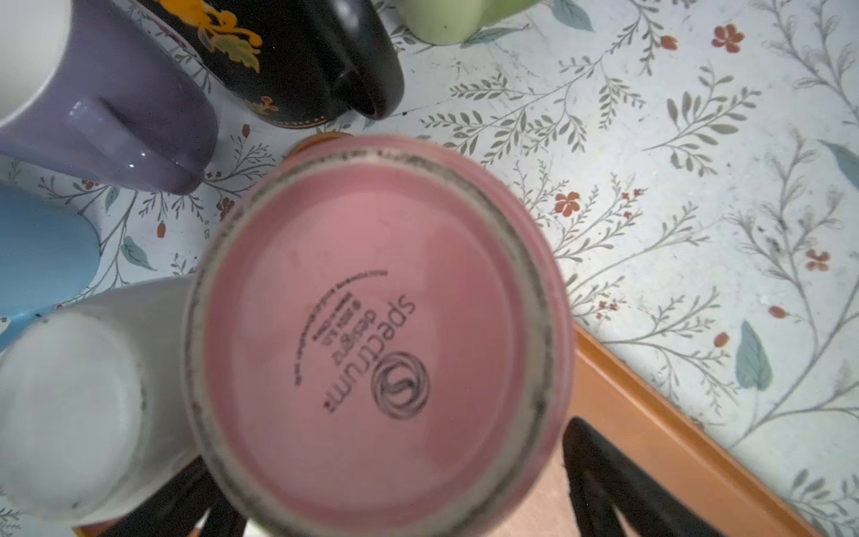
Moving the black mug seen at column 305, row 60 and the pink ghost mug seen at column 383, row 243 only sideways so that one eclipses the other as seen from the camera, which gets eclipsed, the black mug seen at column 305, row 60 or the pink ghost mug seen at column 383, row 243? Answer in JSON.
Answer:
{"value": "the black mug"}
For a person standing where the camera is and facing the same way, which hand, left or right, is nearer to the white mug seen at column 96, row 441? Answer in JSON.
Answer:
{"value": "left"}
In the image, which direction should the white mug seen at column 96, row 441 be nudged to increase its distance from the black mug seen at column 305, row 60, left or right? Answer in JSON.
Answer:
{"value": "left"}
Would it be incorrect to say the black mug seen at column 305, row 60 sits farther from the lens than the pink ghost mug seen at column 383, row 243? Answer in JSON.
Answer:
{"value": "no"}
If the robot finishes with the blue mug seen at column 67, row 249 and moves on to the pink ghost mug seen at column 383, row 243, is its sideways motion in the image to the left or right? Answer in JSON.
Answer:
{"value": "right"}
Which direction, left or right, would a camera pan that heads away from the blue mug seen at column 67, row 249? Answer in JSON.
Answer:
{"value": "right"}
